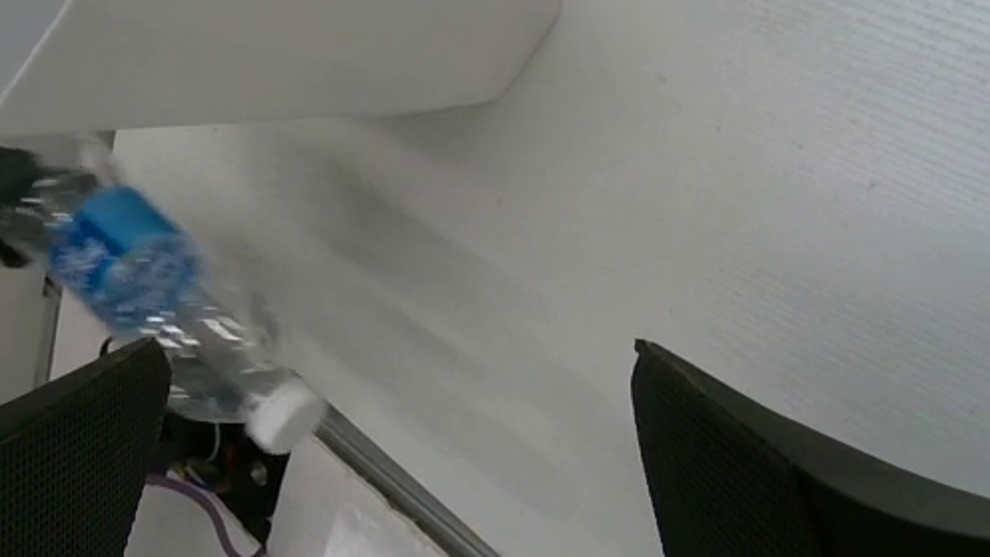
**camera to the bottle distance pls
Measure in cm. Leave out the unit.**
34.1

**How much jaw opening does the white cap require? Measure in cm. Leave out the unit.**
3.0

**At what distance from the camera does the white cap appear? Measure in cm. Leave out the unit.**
31.9

